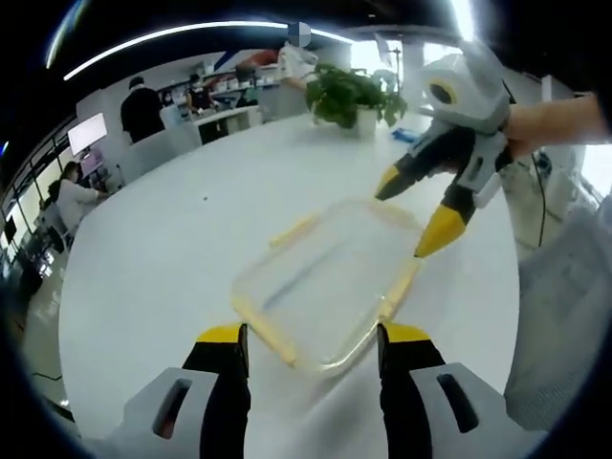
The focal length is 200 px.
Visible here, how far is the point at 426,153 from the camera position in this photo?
17.7cm

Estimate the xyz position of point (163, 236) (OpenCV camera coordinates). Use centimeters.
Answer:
(-30.4, 1.0, 33.5)

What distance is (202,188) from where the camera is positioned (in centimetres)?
48.1

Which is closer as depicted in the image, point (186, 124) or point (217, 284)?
point (217, 284)

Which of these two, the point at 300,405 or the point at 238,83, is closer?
the point at 300,405

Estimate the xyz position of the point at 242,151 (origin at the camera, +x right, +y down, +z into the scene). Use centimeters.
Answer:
(-27.0, -31.1, 71.5)

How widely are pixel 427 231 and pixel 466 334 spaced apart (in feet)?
0.458

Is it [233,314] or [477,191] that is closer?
[477,191]

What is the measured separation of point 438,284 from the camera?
213mm

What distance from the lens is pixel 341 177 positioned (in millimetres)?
452

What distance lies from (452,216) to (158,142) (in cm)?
106.5

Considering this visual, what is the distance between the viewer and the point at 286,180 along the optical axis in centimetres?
46.0

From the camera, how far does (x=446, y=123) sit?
15.4 centimetres

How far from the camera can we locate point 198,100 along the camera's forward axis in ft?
9.945

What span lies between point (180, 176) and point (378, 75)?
805 millimetres

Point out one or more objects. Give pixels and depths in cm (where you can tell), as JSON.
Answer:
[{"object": "potted plant", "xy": [349, 96], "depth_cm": 54.1}, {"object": "round white table", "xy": [182, 239], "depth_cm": 32.2}, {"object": "clear plastic container", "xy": [330, 287]}]

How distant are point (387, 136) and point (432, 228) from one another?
769mm

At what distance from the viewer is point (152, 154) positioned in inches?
26.39
